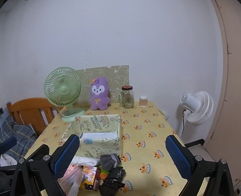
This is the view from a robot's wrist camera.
**Question:** Camera-to-grey knitted sock located at [110, 160] range?
A. 16 cm B. 25 cm
**Answer:** B.

**Question:** Camera-to-crumpled black plastic bag located at [113, 182] range?
A. 5 cm B. 10 cm C. 20 cm
**Answer:** C.

**Question:** Camera-to-point at [200, 47] range?
A. 66 cm B. 230 cm C. 101 cm D. 152 cm
**Answer:** A.

**Question:** Camera-to-yellow cake-print tablecloth located at [157, 134] range?
A. 83 cm B. 43 cm
**Answer:** B.

**Question:** Camera-to-point at [160, 149] range?
A. 20 cm B. 34 cm
**Answer:** B.

**Question:** Camera-to-point at [141, 29] range?
A. 63 cm B. 159 cm C. 100 cm
**Answer:** A.

**Question:** For my depth test, please say which of the point at [48, 134] and the point at [96, 39] is the farther object.
A. the point at [48, 134] B. the point at [96, 39]
**Answer:** B.

**Question:** What's the z-distance of the point at [132, 109] from the camera?
A. 69 cm B. 128 cm
**Answer:** A.

